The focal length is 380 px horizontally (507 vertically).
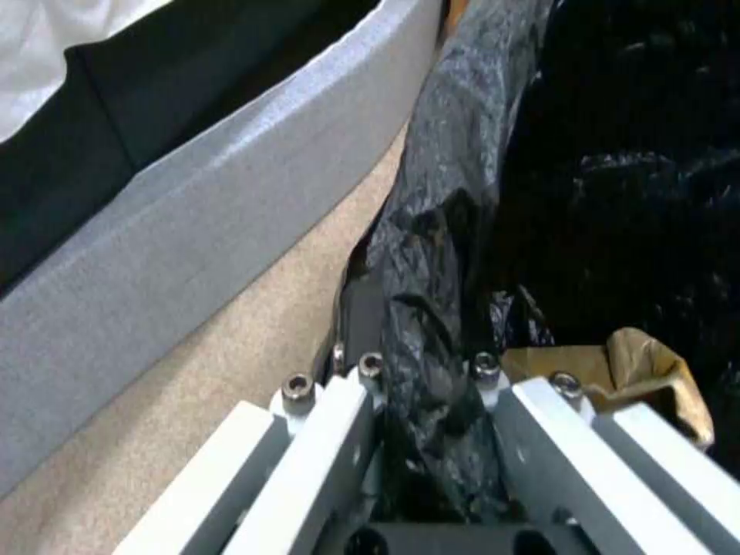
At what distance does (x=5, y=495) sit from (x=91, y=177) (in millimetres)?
298

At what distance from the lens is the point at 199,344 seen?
517 millimetres

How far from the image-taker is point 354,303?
4.12 inches

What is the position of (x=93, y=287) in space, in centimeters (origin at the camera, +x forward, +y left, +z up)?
(39.0, 29.1, -1.0)

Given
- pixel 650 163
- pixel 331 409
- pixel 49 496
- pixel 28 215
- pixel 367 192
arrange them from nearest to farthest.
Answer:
pixel 331 409
pixel 650 163
pixel 28 215
pixel 49 496
pixel 367 192

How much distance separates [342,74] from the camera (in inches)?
20.98

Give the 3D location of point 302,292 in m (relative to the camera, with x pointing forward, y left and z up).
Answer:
(0.560, 0.101, -0.020)

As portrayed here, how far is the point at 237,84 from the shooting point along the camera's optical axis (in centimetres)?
45.3

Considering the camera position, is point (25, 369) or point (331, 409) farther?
point (25, 369)

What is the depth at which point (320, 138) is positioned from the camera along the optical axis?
0.543m

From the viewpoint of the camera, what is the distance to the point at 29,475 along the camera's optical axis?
431 mm

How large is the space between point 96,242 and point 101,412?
0.192 metres

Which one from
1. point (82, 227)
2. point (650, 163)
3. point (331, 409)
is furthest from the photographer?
point (82, 227)

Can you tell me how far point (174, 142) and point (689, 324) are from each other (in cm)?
47.3

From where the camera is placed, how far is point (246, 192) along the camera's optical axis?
48.4 centimetres

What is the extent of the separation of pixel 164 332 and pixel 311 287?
201 mm

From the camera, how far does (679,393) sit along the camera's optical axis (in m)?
0.165

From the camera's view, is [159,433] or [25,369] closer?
[25,369]

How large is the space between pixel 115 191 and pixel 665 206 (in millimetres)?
466

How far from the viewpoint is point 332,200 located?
622 millimetres

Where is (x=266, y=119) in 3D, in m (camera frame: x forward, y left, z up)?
(0.473, 0.131, 0.147)

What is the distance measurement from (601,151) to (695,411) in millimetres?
99

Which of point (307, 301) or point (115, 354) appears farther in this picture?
point (307, 301)
